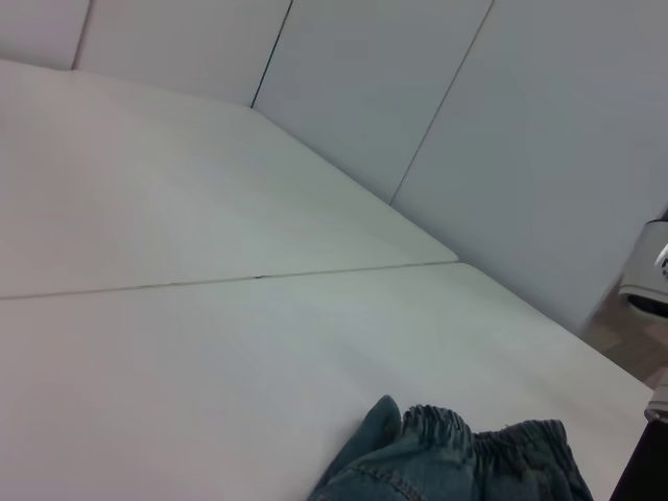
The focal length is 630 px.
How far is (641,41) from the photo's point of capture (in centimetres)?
85.7

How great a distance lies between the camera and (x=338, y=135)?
120.1 centimetres

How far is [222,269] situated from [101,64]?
23.42 inches

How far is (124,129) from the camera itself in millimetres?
906

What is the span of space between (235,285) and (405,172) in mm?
557

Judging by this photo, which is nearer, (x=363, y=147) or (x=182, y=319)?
(x=182, y=319)

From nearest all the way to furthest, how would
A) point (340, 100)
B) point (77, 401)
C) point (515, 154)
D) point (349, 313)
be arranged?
point (77, 401) → point (349, 313) → point (515, 154) → point (340, 100)

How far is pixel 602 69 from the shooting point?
89.1cm

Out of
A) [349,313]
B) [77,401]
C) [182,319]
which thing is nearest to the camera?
[77,401]

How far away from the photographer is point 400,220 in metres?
1.076

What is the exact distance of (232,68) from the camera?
123.8cm

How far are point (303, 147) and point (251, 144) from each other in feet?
0.508

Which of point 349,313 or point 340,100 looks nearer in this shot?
point 349,313

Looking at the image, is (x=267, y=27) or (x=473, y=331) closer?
(x=473, y=331)

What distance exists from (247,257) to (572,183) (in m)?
0.510

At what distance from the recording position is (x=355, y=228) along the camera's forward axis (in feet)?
3.097

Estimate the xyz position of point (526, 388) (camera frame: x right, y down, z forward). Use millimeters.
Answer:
(217, 146, 695)

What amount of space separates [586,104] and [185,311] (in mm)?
658

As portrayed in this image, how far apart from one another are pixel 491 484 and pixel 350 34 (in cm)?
90.1

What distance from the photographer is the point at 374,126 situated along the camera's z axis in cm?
114.7

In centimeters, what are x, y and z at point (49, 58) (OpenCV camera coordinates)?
(-43.3, -30.6, 100.4)

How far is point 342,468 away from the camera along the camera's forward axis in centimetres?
42.9

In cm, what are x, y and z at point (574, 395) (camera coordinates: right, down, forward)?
(28.4, 16.2, 73.6)
